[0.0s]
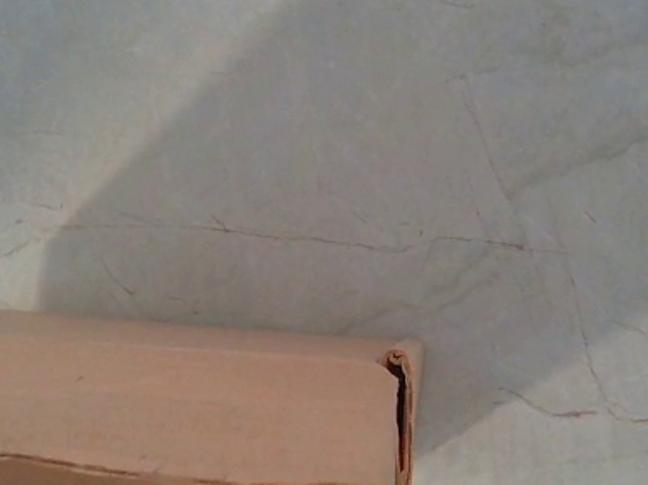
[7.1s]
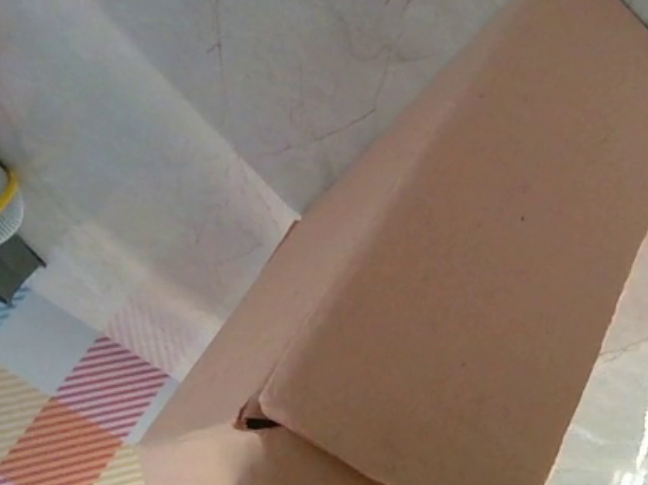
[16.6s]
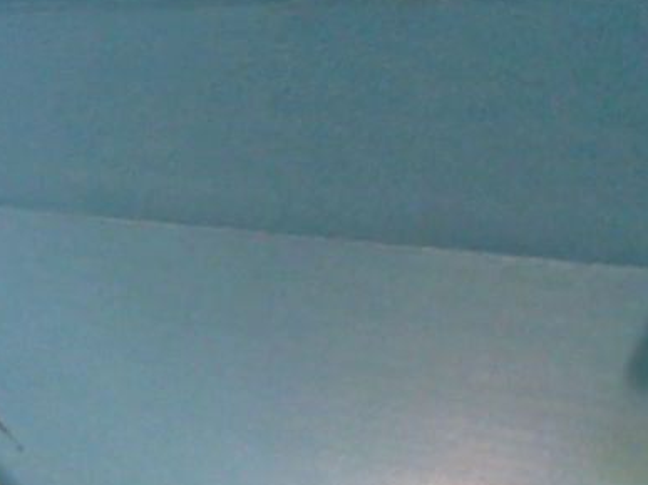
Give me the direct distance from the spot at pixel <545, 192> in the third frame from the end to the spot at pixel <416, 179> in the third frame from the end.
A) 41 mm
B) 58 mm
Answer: A)
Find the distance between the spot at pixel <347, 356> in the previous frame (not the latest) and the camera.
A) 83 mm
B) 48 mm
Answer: A)
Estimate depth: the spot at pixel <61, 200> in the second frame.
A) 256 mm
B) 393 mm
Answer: B)
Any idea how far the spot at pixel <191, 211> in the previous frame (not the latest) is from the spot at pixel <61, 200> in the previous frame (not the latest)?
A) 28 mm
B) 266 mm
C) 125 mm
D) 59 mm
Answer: C)
